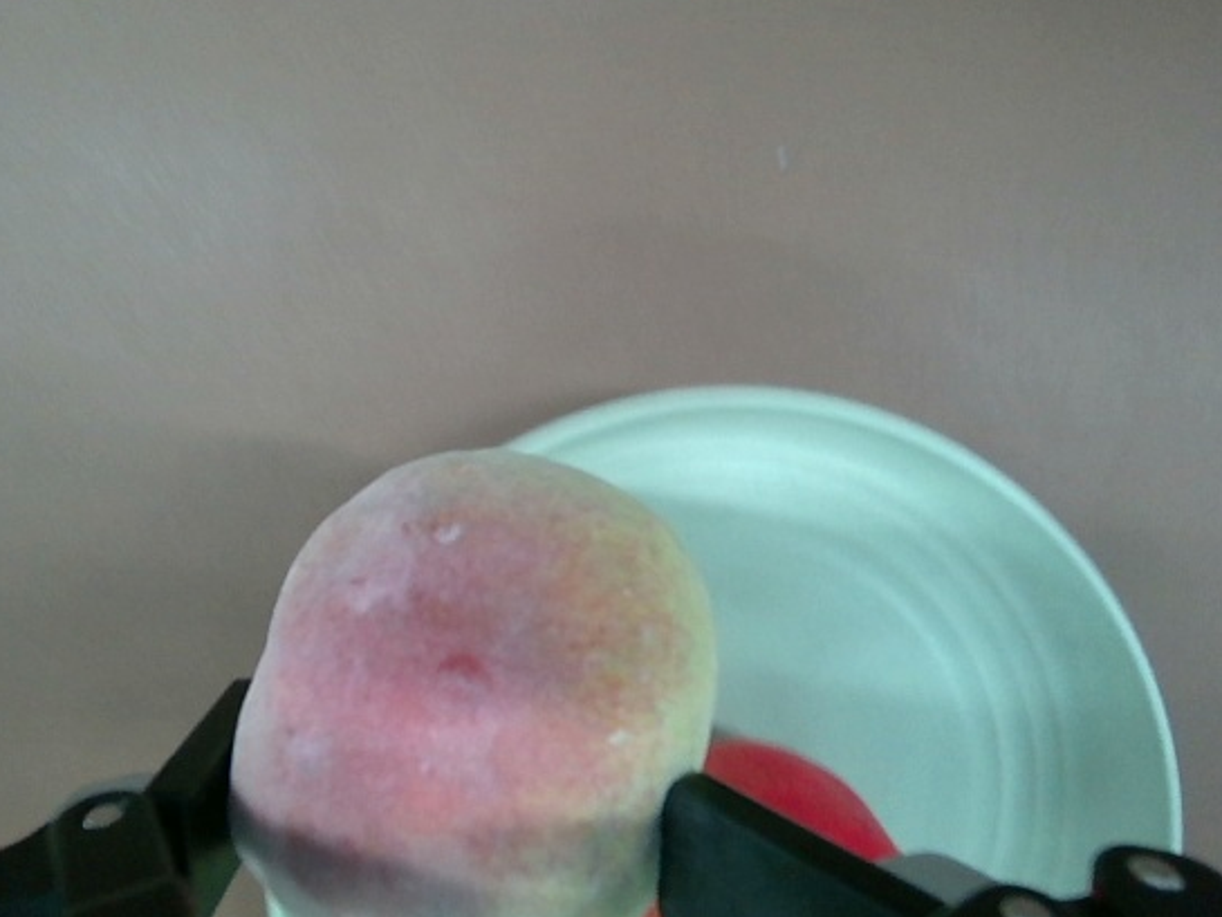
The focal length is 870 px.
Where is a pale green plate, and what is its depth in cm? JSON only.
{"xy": [922, 637], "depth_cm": 23.5}
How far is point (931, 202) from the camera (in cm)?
23.9
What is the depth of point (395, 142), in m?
0.23
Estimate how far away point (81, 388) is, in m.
0.23
